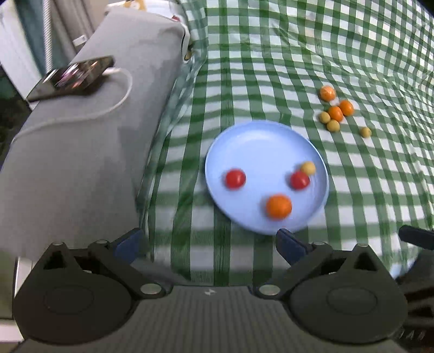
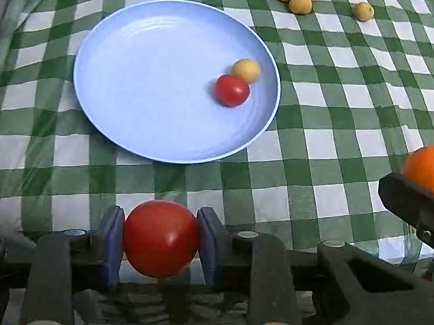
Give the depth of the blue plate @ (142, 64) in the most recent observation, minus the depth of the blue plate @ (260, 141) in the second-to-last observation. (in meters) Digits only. 0.055
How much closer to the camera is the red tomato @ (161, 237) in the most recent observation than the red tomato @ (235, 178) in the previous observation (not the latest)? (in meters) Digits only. 0.159
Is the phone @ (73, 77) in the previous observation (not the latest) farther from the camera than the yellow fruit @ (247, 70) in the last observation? Nope
